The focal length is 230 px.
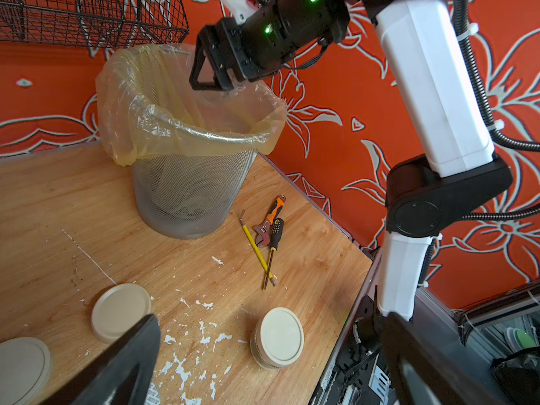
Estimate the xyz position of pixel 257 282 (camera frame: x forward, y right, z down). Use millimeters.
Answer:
(512, -29, 167)

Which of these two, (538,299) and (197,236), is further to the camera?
(538,299)

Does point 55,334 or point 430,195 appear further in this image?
point 55,334

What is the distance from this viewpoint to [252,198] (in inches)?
26.45

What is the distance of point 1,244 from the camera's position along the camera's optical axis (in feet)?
1.220

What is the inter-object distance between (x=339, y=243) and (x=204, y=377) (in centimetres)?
47.8

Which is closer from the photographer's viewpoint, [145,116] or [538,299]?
[145,116]

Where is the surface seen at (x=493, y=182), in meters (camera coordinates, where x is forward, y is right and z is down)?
(0.253, 0.248, -0.021)

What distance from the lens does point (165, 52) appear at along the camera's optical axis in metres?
0.405

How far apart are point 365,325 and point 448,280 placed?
0.375 metres

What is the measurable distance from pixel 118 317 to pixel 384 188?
2.332 feet

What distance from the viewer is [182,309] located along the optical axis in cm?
41.9

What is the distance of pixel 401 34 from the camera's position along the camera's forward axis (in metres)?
0.219

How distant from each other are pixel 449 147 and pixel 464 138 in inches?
0.59

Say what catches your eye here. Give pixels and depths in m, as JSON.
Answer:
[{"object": "screwdriver", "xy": [272, 246], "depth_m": 0.575}, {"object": "wrench", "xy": [266, 227], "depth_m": 0.610}]

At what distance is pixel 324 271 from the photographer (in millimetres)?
608

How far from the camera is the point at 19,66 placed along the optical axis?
40.0 centimetres

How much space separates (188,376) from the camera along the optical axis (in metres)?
0.365
